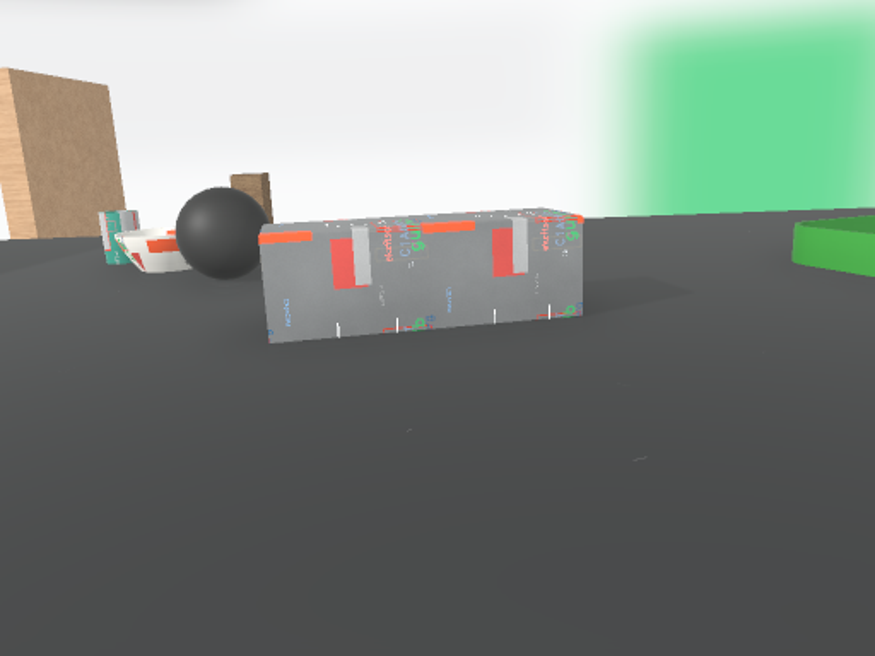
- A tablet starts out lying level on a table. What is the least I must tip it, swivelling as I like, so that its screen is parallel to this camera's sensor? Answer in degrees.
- 76 deg
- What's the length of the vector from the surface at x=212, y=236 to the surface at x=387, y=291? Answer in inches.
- 7.8 inches
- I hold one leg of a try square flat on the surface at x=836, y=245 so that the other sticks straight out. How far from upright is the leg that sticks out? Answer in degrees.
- 90 deg
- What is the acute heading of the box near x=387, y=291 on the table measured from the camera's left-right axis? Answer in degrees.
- 11 deg
